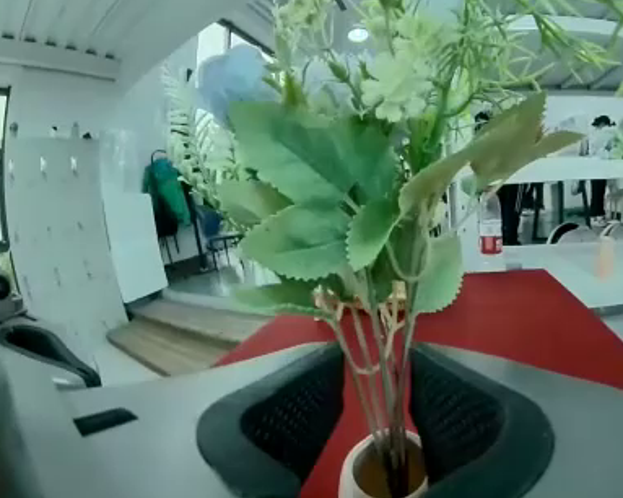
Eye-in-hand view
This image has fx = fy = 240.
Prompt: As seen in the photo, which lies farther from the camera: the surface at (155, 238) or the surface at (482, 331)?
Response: For the surface at (155, 238) versus the surface at (482, 331), the deeper object is the surface at (155, 238).

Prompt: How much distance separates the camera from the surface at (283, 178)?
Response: Measured from the camera, the surface at (283, 178) is 0.098 metres away.

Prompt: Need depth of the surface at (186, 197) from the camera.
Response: From the look of it, the surface at (186, 197) is 2.956 metres from the camera.

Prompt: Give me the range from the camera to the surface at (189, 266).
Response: The estimated depth of the surface at (189, 266) from the camera is 3.131 metres.

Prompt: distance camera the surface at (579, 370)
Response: Seen from the camera, the surface at (579, 370) lies at a depth of 0.166 metres.

